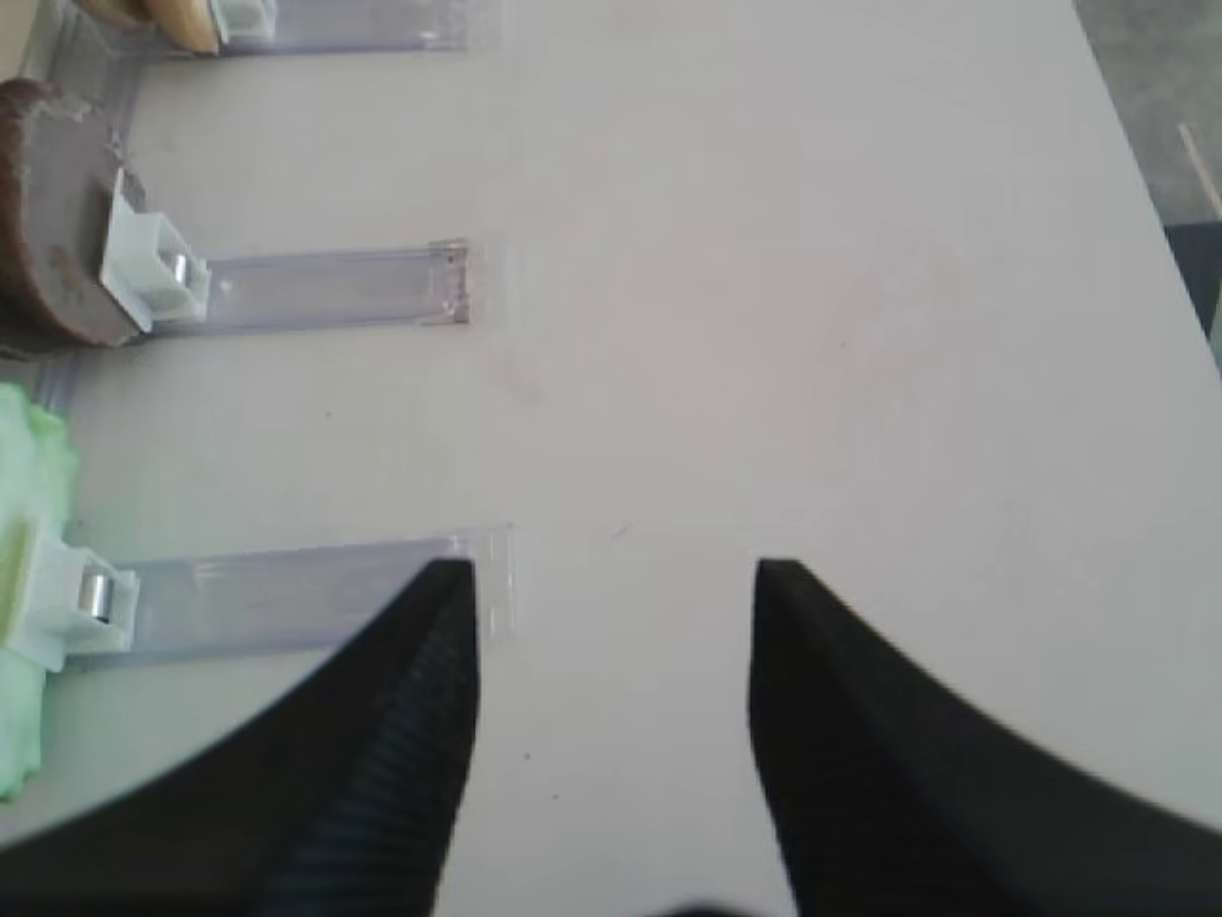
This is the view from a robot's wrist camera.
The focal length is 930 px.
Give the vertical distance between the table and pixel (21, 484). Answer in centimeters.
5.4 centimetres
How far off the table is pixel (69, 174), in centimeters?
7.2 centimetres
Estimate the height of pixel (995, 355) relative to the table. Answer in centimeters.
0.0 centimetres
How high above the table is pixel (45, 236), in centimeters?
7.4 centimetres
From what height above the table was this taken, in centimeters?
31.6 centimetres
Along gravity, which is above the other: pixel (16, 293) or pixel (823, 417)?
Pixel (16, 293)
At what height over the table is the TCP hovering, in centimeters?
19.5 centimetres
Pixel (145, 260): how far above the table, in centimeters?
4.0 centimetres
